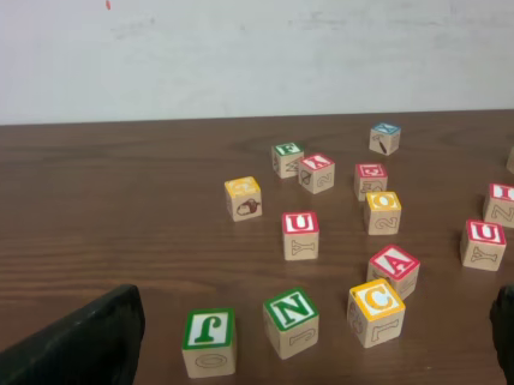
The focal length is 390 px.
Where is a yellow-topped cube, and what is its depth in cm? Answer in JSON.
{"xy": [383, 204], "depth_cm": 36.5}
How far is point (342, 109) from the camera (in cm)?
63.0
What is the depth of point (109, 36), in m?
0.537
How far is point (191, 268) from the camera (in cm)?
33.6
